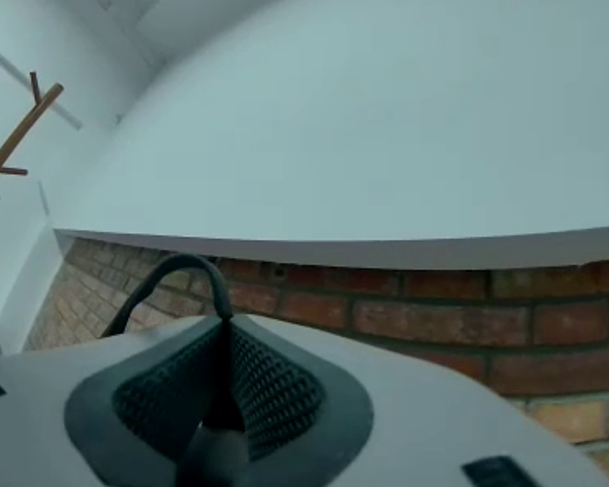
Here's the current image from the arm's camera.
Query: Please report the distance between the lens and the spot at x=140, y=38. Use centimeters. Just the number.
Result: 130.4
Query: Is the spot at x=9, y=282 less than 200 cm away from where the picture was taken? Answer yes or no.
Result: yes
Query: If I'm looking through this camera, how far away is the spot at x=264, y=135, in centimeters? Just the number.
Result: 44.9
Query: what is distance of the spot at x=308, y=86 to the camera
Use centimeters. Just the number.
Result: 45.5
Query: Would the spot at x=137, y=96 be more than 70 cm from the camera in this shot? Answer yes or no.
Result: yes
